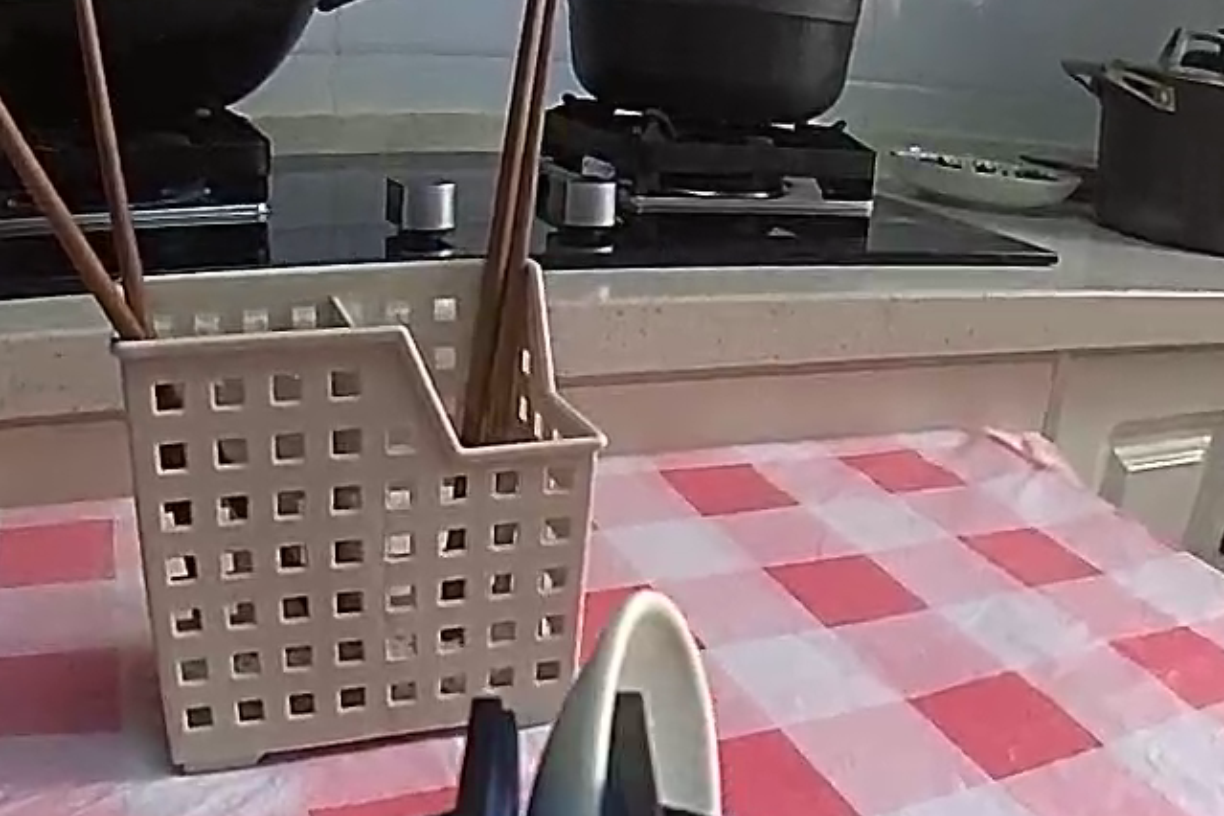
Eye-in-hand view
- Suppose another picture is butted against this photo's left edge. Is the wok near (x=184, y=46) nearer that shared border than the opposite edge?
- yes
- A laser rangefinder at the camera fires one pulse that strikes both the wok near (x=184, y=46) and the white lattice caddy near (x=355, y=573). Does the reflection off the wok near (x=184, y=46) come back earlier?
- no
